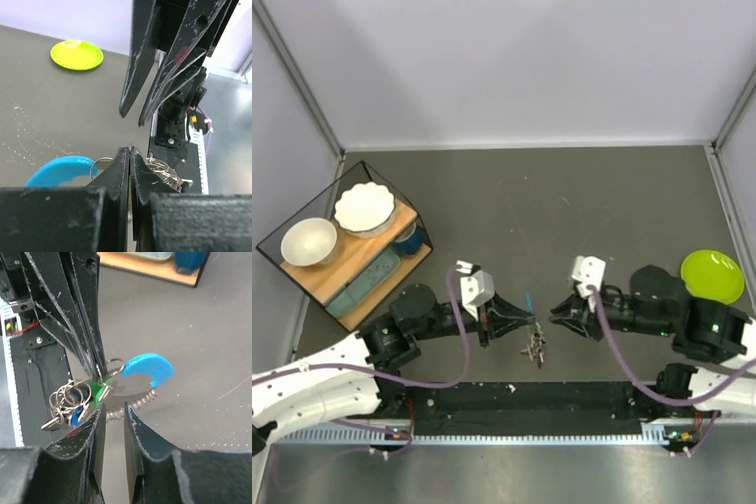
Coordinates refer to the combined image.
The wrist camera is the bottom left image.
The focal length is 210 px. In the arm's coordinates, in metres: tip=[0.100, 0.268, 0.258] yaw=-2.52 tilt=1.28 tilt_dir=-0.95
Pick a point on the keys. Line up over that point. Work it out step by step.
Keys: at (74, 405)
Spot straight below the gripper: (119, 444)
Gap right in the image ~ -0.037 m
Gap up in the image ~ 0.010 m
Image right, in the arm's axes = (cos(yaw), sin(yaw)) = (cos(-2.52), sin(-2.52)) = (-0.813, -0.582)
Image up, in the arm's axes = (-sin(yaw), cos(yaw)) = (0.582, -0.813)
Move = gap right * image right + gap up * image up = -0.037 * (-0.813, -0.582) + 0.010 * (0.582, -0.813) = (0.036, 0.013) m
Goal = tip + move = (0.100, 0.268) + (0.036, 0.013) = (0.136, 0.281) m
Length of the move = sqrt(0.036**2 + 0.013**2) = 0.038 m
Lined up before moving (within 0.02 m)? 0.038 >= 0.02, so no
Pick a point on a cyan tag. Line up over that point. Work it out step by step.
Cyan tag: at (149, 368)
Spot straight below the gripper: (119, 444)
Gap right in the image ~ 0.031 m
Gap up in the image ~ 0.044 m
Image right, in the arm's axes = (cos(yaw), sin(yaw)) = (cos(-2.52), sin(-2.52)) = (-0.813, -0.582)
Image up, in the arm's axes = (-sin(yaw), cos(yaw)) = (0.582, -0.813)
Move = gap right * image right + gap up * image up = 0.031 * (-0.813, -0.582) + 0.044 * (0.582, -0.813) = (0.000, -0.054) m
Goal = tip + move = (0.100, 0.268) + (0.000, -0.054) = (0.100, 0.214) m
Length of the move = sqrt(0.000**2 + (-0.054)**2) = 0.054 m
Lined up before moving (within 0.02 m)? 0.054 >= 0.02, so no
